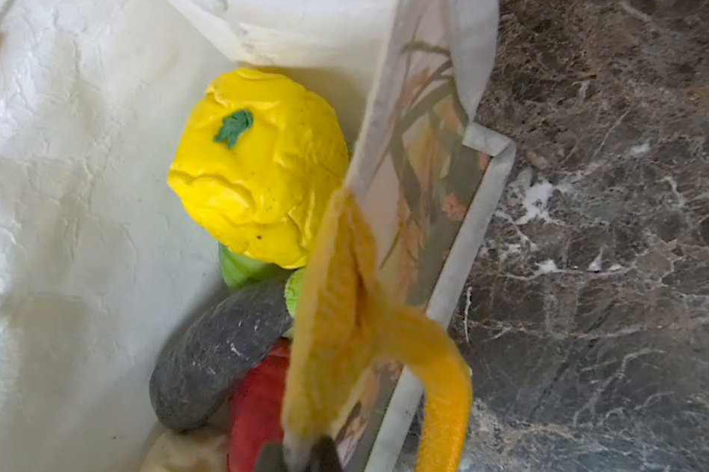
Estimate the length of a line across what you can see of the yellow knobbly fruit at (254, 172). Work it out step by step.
True span ≈ 6.0 cm
Opposite edges: (223, 244), (295, 82)
Span in pixels = √((295 - 223)² + (244 - 82)²) = 177 px
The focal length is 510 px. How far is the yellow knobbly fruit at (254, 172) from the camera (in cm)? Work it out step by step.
Distance = focal length · true span / span in pixels = 510 · 6.0 / 177 = 17.3 cm
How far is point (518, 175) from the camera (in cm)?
28.1
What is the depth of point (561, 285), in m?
0.266
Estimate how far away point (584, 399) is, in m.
0.256
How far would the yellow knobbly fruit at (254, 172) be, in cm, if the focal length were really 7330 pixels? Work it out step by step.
Distance = focal length · true span / span in pixels = 7330 · 6.0 / 177 = 248.5 cm
